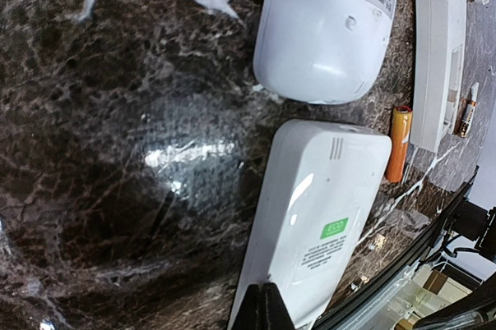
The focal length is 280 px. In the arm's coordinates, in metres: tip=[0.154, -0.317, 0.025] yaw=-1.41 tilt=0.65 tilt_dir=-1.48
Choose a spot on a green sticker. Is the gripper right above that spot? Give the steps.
Green sticker: at (333, 228)
Spot straight below the gripper: (238, 269)
Gap right in the image ≈ 0.032 m
Gap up in the image ≈ 0.016 m
Image right, in the arm's axes = (cos(yaw), sin(yaw)) = (cos(-1.41), sin(-1.41)) = (0.160, -0.987)
Image up, in the arm's axes = (-sin(yaw), cos(yaw)) = (0.987, 0.160)
Move = gap right * image right + gap up * image up = 0.032 * (0.160, -0.987) + 0.016 * (0.987, 0.160) = (0.021, -0.029) m
Target = tip + move = (0.154, -0.317) + (0.021, -0.029) = (0.175, -0.346) m
Distance to move = sqrt(0.021^2 + (-0.029)^2) = 0.036 m
Lined up (within 0.02 m)? 0.036 >= 0.02, so no
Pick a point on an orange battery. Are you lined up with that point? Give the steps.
Orange battery: at (403, 115)
Spot straight below the gripper: (238, 269)
Gap right in the image ≈ 0.094 m
Gap up in the image ≈ 0.045 m
Image right, in the arm's axes = (cos(yaw), sin(yaw)) = (cos(-1.41), sin(-1.41)) = (0.160, -0.987)
Image up, in the arm's axes = (-sin(yaw), cos(yaw)) = (0.987, 0.160)
Move = gap right * image right + gap up * image up = 0.094 * (0.160, -0.987) + 0.045 * (0.987, 0.160) = (0.059, -0.086) m
Target = tip + move = (0.154, -0.317) + (0.059, -0.086) = (0.213, -0.403) m
Distance to move = sqrt(0.059^2 + (-0.086)^2) = 0.104 m
Lined up (within 0.02 m)? 0.104 >= 0.02, so no
